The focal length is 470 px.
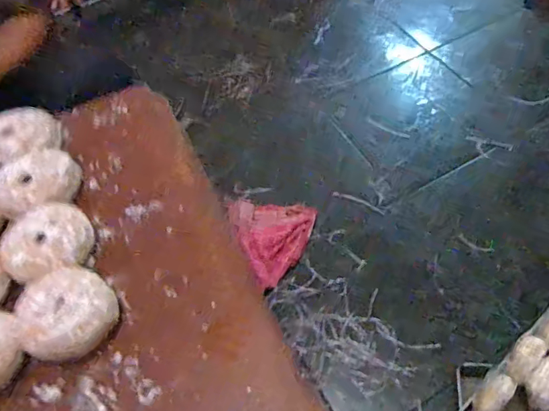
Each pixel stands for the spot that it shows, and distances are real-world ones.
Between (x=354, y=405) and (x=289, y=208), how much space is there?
46.2cm

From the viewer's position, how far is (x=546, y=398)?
713 millimetres

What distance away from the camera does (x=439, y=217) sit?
1059 mm

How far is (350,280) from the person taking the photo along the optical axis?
0.998 m

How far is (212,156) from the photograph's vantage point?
115.3cm

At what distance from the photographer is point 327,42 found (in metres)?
1.458

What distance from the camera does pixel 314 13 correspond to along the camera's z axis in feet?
5.135

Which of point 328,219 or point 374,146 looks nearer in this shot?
point 328,219

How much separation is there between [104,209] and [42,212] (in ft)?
0.213

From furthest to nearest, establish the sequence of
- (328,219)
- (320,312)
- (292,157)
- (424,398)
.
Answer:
(292,157) → (328,219) → (320,312) → (424,398)

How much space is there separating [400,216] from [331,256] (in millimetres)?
190

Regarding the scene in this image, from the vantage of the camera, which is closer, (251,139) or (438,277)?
(438,277)

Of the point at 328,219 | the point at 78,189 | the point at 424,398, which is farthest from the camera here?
the point at 328,219

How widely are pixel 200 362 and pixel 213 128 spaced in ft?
2.770

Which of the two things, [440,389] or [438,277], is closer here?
[440,389]

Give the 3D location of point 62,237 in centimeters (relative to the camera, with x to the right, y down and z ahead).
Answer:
(-21.2, 3.2, 48.9)

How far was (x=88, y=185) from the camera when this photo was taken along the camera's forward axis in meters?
0.570

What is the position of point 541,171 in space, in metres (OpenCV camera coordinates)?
(0.652, -0.083, 1.097)

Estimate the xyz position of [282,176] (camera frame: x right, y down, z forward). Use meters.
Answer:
(0.022, -0.072, 1.169)

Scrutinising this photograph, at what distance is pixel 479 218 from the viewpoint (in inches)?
41.65

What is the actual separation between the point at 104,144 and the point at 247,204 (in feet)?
1.701

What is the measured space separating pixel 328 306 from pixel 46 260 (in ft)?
2.029

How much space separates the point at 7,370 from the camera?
422mm
